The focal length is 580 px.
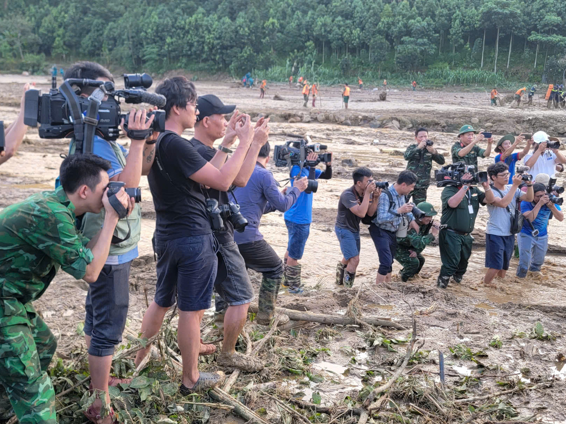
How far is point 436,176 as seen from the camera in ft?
23.2

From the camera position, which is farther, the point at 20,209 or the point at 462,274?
the point at 462,274

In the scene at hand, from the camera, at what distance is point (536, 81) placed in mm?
39674

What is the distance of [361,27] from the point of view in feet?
151

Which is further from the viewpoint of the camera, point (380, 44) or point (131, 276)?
point (380, 44)

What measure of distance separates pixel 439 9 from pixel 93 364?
45.6m

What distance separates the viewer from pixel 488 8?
41399mm

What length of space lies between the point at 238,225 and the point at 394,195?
3224 mm

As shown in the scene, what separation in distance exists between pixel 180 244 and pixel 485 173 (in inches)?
175

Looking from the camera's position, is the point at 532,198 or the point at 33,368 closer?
the point at 33,368

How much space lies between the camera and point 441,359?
167 inches

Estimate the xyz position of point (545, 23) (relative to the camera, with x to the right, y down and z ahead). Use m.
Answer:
(17.92, -12.89, 40.77)

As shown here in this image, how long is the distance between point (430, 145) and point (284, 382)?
579 cm

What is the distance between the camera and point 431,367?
4.67 metres

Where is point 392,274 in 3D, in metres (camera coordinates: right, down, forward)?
(1.41, 0.82, 7.63)

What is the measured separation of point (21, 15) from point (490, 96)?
53.1 m

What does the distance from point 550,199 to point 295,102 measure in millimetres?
23942

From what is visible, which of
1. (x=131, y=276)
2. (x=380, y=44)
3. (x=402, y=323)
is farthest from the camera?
(x=380, y=44)

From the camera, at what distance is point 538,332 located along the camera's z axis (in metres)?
5.52

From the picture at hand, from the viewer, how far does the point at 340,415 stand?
375 cm

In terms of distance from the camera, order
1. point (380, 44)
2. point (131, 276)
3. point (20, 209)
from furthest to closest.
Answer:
point (380, 44)
point (131, 276)
point (20, 209)

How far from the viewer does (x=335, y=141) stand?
18807 mm

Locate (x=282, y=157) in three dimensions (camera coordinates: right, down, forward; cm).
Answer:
(-1, -60, 644)
